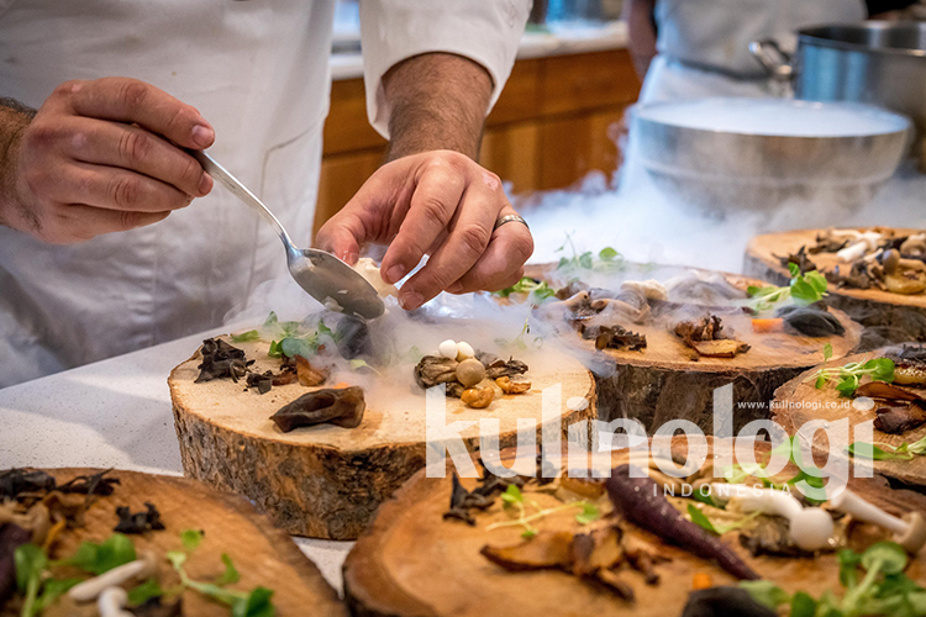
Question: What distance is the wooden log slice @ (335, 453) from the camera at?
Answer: 70.7 cm

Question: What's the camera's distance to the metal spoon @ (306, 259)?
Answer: 82.0 cm

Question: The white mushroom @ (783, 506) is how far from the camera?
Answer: 64.4 cm

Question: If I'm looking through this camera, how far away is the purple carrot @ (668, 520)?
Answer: 64.1 cm

